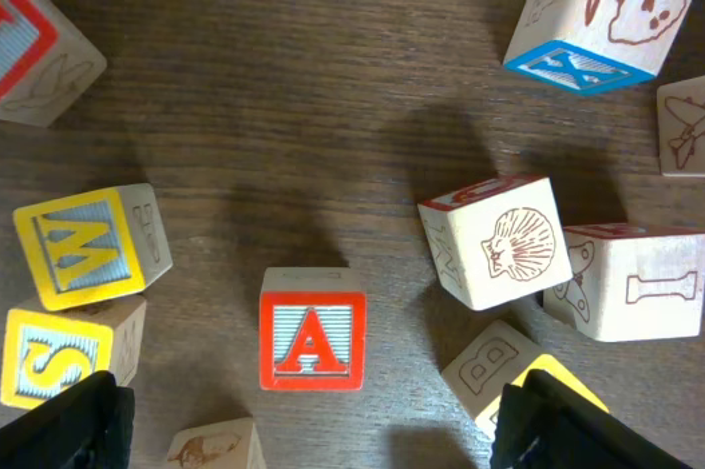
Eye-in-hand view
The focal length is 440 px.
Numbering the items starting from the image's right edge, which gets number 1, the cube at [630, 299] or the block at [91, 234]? the cube
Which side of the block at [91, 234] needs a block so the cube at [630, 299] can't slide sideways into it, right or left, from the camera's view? right
